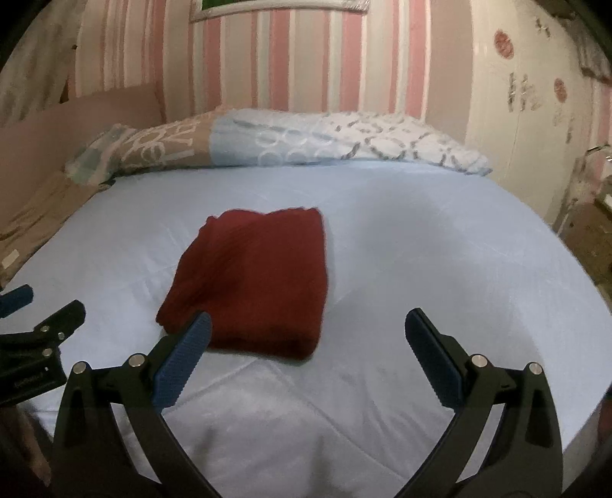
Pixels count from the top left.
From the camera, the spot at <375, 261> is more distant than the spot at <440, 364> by 34 cm.
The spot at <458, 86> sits 103 cm from the camera.
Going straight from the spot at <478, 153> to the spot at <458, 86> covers 54 cm.
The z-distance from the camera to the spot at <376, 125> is 98 cm.
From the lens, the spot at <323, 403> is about 21 cm away.
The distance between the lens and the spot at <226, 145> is 81 cm.
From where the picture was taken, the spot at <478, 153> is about 95 cm away.
